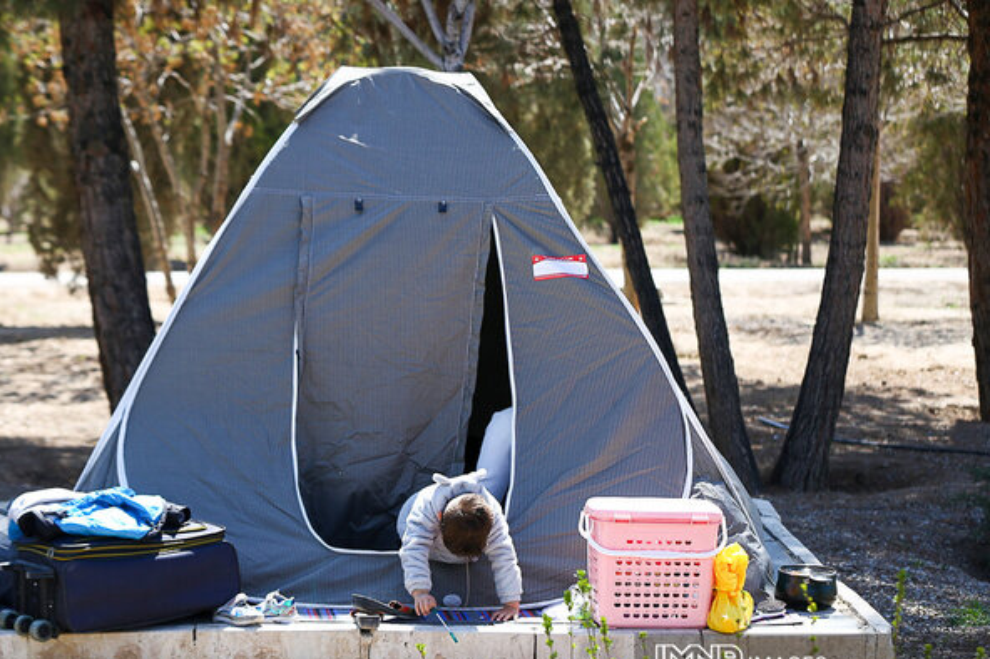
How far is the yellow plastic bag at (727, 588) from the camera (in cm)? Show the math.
Edge pixels: (738, 543), (728, 634)
Real size across the line of sight ≈ 32.2 cm
Apparent size = √((738 - 728)² + (634 - 543)²) = 92 px
Focal length ≈ 2560 px
Distance from the camera = focal length · real size / apparent size = 2560 · 32.2 / 92 = 896.0 cm
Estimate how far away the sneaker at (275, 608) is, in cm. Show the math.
Edge pixels: (258, 606), (296, 606)
Real size across the line of sight ≈ 13.8 cm
Apparent size = 296 - 258 = 38 px
Distance from the camera = focal length · real size / apparent size = 2560 · 13.8 / 38 = 929.7 cm
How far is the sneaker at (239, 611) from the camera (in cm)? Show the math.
Edge pixels: (213, 615), (264, 615)
Real size across the line of sight ≈ 18.5 cm
Apparent size = 264 - 213 = 51 px
Distance from the camera = focal length · real size / apparent size = 2560 · 18.5 / 51 = 928.6 cm
